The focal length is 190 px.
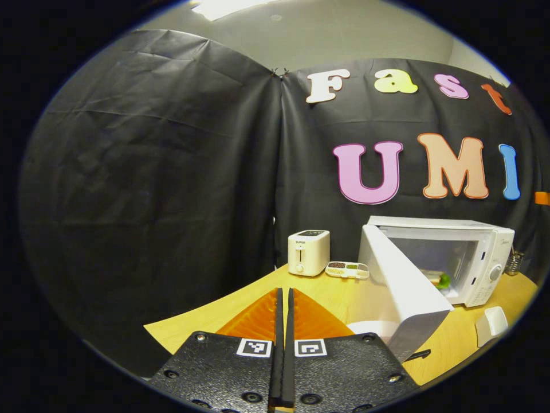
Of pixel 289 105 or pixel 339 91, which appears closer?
pixel 339 91

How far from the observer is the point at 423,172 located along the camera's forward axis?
0.538m

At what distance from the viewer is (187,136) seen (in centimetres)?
52.5

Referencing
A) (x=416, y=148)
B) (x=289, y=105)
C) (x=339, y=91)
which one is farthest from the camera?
(x=289, y=105)

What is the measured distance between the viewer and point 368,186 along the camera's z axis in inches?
27.28

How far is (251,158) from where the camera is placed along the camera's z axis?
0.772 meters

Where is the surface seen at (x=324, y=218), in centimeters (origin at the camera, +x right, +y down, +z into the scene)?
(22.6, 6.1, 81.3)

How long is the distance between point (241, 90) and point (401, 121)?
74.3cm

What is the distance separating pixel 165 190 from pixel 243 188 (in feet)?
1.078

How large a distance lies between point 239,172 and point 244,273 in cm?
48.9

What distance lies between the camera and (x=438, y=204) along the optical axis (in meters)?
0.503

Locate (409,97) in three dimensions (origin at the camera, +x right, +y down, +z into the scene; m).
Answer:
(0.611, -0.587, 0.527)

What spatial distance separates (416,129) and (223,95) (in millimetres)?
831

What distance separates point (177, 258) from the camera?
509 millimetres

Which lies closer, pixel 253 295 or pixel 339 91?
pixel 253 295

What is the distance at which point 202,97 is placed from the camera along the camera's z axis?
543 mm

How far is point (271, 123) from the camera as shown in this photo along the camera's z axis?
0.876 m

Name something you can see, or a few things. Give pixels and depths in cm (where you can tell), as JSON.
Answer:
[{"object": "white microwave oven", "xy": [453, 252]}, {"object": "small divided tray", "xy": [347, 270], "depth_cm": 60.7}, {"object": "small white dish", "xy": [490, 324]}, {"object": "wooden bench", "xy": [321, 298], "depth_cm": 43.3}, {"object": "white toaster", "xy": [309, 252], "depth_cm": 59.9}, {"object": "sandwich", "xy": [438, 280]}]
